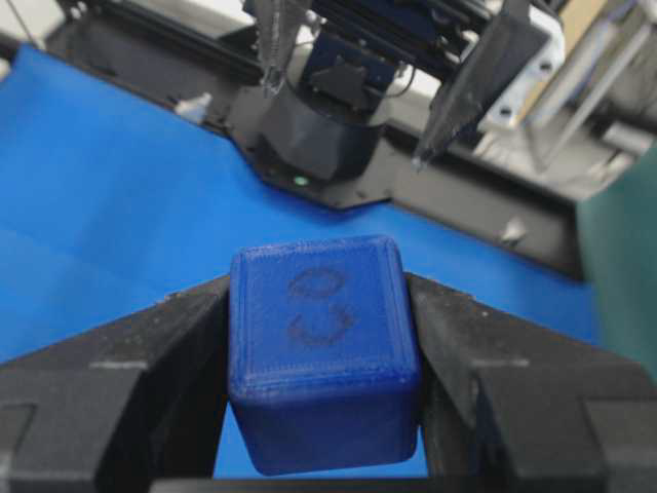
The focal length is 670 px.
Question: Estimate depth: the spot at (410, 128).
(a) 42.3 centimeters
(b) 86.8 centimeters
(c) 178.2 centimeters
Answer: b

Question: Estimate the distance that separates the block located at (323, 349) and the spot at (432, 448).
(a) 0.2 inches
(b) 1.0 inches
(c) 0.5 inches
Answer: b

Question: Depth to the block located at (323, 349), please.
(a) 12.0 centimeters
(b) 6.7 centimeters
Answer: a

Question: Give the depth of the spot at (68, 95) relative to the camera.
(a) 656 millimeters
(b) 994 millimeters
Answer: a

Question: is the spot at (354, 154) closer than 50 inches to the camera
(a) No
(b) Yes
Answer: b

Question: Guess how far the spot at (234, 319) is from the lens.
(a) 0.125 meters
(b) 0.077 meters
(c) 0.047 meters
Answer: a

